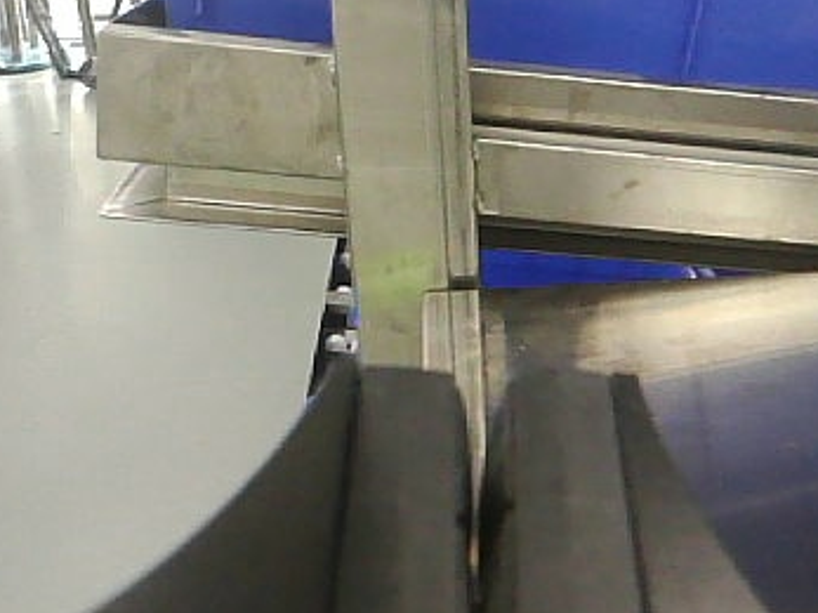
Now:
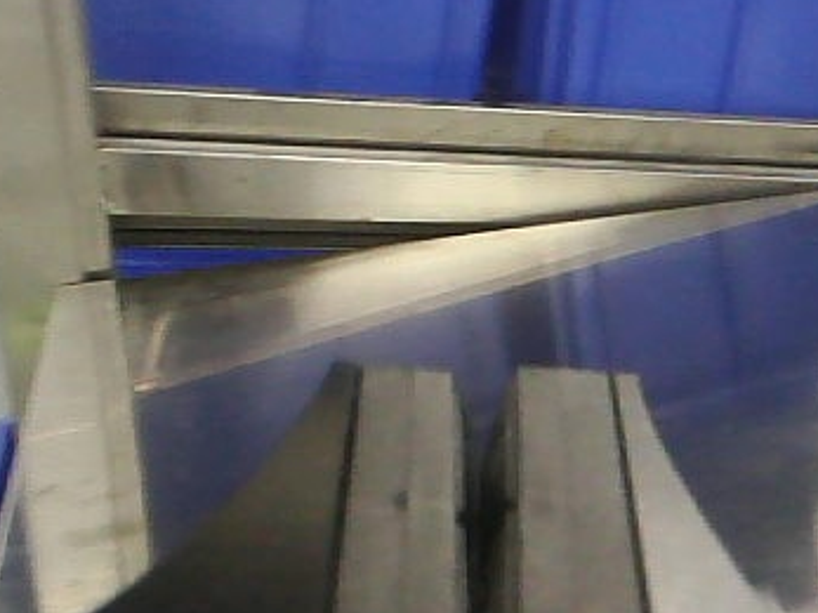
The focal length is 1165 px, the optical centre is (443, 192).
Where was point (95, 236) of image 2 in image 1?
[465, 238]
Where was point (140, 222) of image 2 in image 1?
[510, 225]
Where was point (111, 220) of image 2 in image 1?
[480, 221]
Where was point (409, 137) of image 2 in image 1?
out of view
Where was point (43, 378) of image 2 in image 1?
hidden
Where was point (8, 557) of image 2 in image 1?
out of view
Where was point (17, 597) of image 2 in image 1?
out of view
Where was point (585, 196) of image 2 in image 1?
out of view
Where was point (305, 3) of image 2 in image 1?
out of view
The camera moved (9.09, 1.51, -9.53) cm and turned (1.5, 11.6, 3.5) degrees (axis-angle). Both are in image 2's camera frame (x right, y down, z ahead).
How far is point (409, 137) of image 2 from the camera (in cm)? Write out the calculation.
Match in image 1: out of view, so can't triangulate
Estimated depth ≈ 73.5 cm
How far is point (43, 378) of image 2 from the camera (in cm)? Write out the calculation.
Match in image 1: hidden, so can't triangulate
Estimated depth ≈ 53.6 cm
